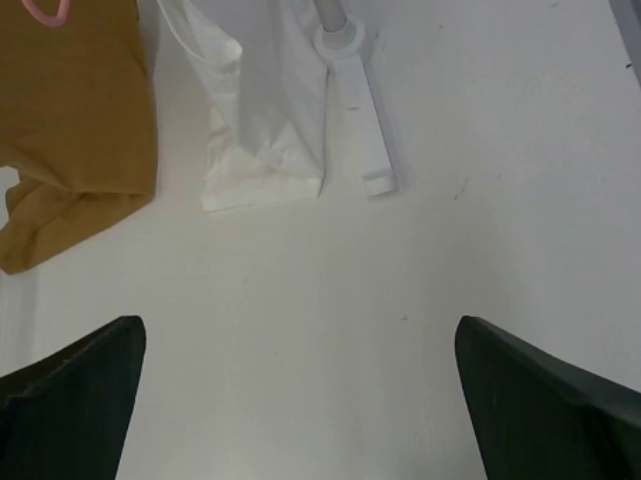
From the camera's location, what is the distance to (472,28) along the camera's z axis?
0.572 metres

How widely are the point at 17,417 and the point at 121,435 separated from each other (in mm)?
51

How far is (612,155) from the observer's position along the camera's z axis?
1.613ft

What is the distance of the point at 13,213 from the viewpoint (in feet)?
1.920

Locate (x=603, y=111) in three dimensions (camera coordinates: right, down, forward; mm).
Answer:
(257, -116, 508)

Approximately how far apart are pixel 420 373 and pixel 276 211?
207 millimetres

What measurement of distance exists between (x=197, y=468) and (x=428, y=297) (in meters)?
0.250

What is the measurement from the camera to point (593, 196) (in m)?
0.482

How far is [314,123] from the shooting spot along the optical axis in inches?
21.63

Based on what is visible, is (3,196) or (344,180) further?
(3,196)

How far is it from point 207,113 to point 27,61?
0.192m

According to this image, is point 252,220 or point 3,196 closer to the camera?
point 252,220

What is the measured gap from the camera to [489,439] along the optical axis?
0.126m

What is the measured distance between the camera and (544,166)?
0.502 m

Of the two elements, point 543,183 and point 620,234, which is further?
point 543,183

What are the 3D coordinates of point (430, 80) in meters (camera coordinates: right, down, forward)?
(0.110, -0.159, 0.560)

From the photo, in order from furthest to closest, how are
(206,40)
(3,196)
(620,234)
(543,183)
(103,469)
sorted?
(3,196), (543,183), (620,234), (206,40), (103,469)

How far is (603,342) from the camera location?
17.25 inches

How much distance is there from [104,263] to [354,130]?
0.953ft

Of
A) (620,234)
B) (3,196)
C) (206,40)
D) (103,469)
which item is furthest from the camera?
(3,196)

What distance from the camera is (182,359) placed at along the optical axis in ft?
1.674

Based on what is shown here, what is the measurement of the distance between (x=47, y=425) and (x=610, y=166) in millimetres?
506

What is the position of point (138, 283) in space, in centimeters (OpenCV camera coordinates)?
(-18.4, 4.4, 55.0)
